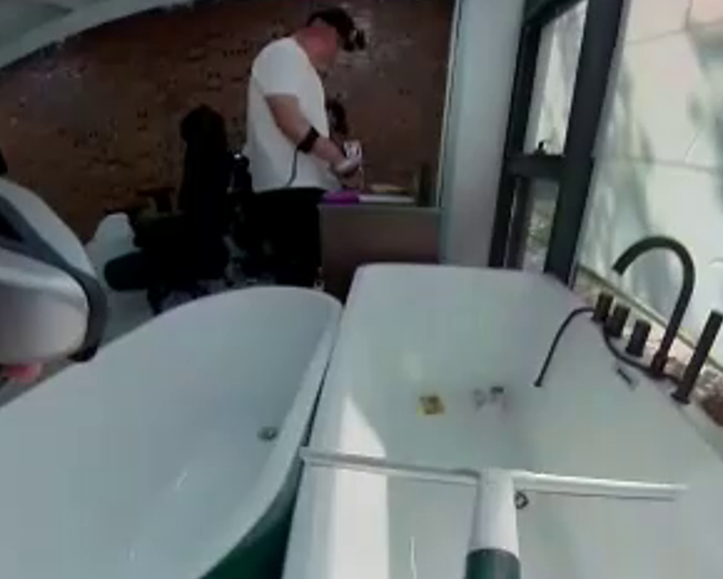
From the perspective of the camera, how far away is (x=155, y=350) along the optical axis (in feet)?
3.337

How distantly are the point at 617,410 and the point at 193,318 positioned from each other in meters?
1.123

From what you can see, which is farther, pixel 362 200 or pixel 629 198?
pixel 362 200

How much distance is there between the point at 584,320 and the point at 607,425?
459 millimetres

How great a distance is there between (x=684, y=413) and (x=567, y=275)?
3.121 feet

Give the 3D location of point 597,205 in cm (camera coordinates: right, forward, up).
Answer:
(82.4, 125.6, 36.0)

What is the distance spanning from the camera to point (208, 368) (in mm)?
1069

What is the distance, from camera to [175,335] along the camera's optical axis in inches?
41.95

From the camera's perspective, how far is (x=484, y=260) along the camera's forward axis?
2.537 meters

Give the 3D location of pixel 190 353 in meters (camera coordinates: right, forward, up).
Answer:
(-0.472, 1.064, -0.151)

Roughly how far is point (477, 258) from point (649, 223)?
1.602 m

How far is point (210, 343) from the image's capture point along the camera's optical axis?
1092mm

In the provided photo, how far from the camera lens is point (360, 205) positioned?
5.401ft

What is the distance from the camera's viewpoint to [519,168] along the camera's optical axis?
203.6 cm

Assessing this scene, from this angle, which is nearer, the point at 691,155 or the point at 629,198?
the point at 691,155

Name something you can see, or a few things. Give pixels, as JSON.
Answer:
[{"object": "blade", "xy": [597, 487]}]

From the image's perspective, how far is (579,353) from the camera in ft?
3.012

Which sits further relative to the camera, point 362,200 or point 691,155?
point 362,200
